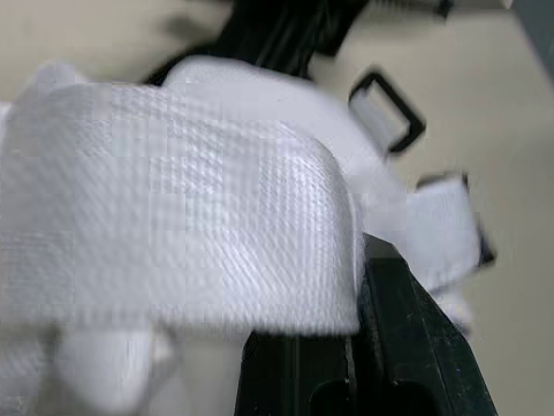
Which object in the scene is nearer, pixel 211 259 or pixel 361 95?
pixel 211 259

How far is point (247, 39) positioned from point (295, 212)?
0.416 feet

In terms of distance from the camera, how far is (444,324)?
64 millimetres

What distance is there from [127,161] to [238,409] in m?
0.033

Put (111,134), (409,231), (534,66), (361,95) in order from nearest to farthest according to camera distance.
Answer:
(111,134), (409,231), (361,95), (534,66)

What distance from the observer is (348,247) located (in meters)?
0.066

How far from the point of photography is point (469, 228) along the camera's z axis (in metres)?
0.114

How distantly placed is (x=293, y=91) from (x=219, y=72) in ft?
0.079

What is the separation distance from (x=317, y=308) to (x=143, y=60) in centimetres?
18.4

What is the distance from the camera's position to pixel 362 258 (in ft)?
0.229

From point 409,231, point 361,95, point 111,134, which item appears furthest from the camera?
point 361,95

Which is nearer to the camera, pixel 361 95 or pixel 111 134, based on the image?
pixel 111 134

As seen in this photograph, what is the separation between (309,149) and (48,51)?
18.9 centimetres

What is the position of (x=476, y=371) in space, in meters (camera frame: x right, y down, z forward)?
(0.027, 0.022, 0.060)

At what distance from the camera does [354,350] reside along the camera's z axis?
65 mm

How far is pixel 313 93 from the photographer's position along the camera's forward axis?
0.151m

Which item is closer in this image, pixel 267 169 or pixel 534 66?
pixel 267 169

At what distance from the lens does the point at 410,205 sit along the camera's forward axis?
0.112 m

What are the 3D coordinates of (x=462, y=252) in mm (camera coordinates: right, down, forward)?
(46, 11, 110)

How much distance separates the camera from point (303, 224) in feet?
0.200

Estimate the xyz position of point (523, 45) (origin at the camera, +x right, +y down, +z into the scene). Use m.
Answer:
(0.149, -0.098, 0.266)

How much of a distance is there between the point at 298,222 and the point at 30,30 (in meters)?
0.206

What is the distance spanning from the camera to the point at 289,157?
0.062m
